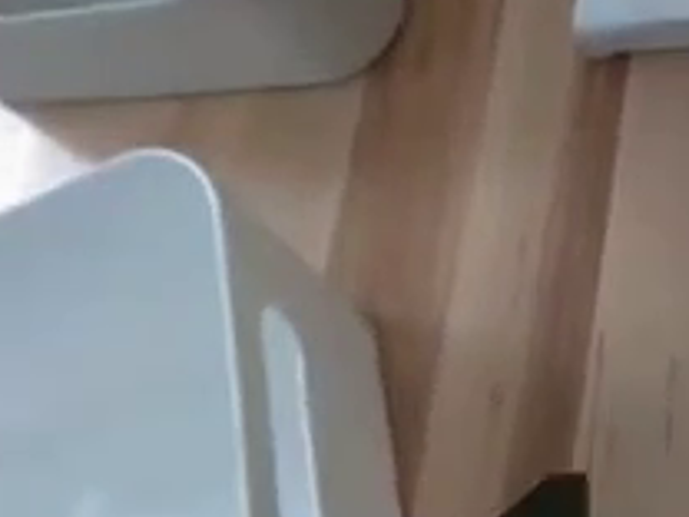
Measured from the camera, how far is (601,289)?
286mm

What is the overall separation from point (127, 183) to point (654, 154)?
13.7 centimetres

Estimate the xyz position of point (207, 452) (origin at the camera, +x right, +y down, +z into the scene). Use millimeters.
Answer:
(-38, 57, 328)

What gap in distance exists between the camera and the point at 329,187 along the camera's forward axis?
1.126 feet

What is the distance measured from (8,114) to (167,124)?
7.5 centimetres

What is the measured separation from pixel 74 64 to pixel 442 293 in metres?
0.149

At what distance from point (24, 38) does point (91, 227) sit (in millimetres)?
106

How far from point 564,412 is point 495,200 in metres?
0.069

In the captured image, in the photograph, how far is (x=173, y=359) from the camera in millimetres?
337

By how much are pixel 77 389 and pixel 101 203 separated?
0.095 m

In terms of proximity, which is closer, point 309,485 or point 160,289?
point 309,485

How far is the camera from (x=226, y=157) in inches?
14.54

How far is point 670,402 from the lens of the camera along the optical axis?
264mm

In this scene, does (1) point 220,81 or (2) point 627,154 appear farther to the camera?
(1) point 220,81

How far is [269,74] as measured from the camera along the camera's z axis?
353 millimetres

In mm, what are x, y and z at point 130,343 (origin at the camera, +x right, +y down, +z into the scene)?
(-58, 25, 331)

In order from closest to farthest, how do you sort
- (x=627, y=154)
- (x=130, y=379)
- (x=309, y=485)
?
(x=309, y=485) → (x=627, y=154) → (x=130, y=379)

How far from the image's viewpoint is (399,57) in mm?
348

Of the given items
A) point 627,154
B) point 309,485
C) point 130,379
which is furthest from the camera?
point 130,379

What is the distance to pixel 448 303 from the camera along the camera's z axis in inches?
12.09

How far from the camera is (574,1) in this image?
323mm

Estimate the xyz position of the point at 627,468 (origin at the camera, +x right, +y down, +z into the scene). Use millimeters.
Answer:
(71, 53, 263)
